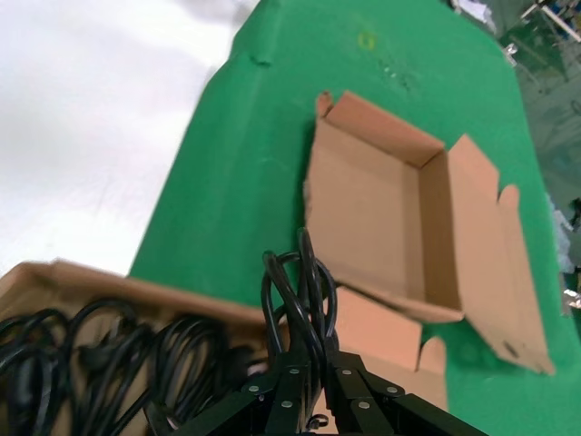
(1) Tell me the distance between the camera and the spot at pixel (24, 227). No need to be exact. Answer in a sentence.
Solution: The camera sees the spot at pixel (24, 227) at a depth of 29 cm.
(2) So how far away from us is the spot at pixel (310, 222) in this picture? No need to be exact. Answer in a sentence.
Solution: The camera sees the spot at pixel (310, 222) at a depth of 41 cm.
(3) Give the depth of the spot at pixel (440, 153) relative to the camera. No need to be exact. Answer in a sentence.
Solution: The depth of the spot at pixel (440, 153) is 51 cm.
